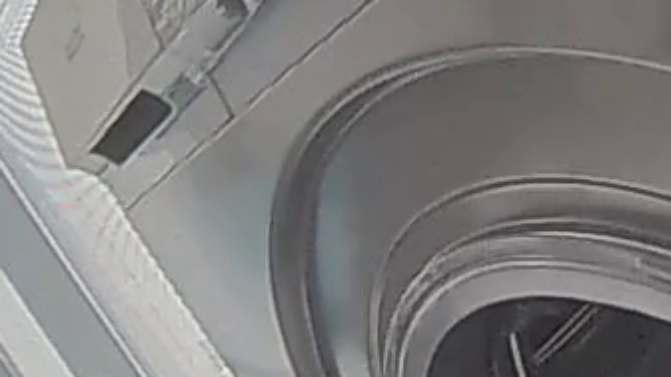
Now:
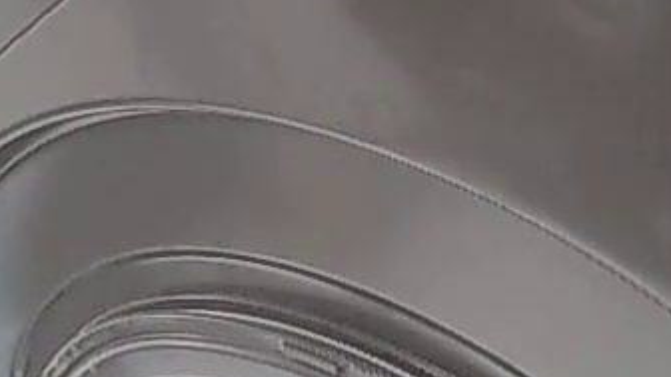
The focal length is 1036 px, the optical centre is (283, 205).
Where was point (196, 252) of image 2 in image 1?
[551, 180]
